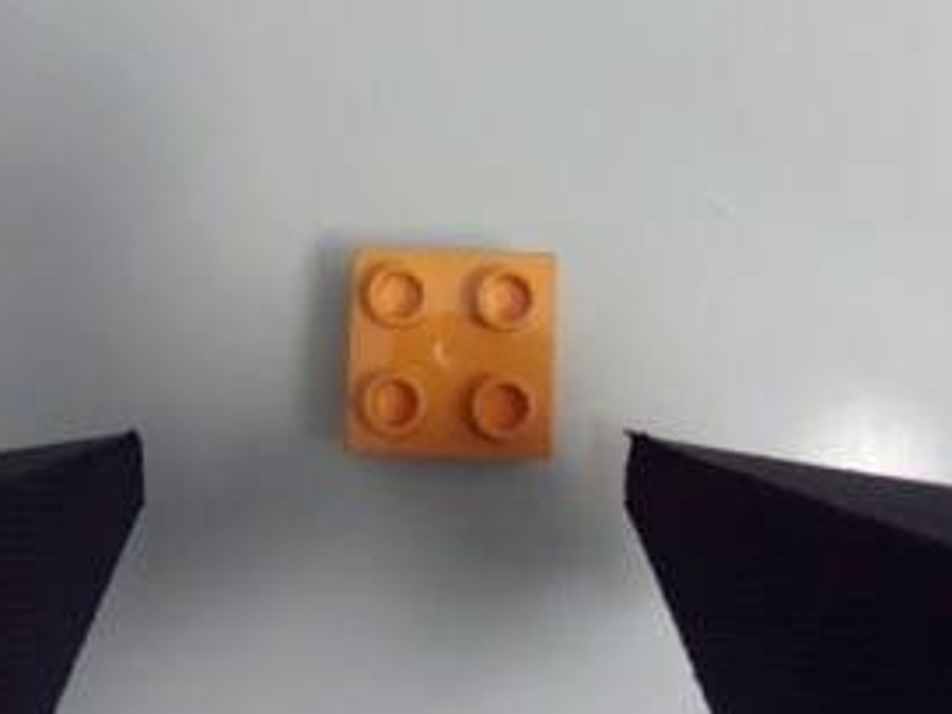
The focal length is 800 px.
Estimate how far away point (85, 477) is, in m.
0.09
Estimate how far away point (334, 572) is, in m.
0.13
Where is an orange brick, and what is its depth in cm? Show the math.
Pixel: (453, 348)
Edges: (344, 351), (554, 351)
Span in the image = 554 − 344 = 210 px
Actual span ≈ 3.2 cm
Depth = focal length × actual span / span in the image = 800 × 3.2 / 210 = 12.2 cm
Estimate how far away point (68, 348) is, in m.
0.14
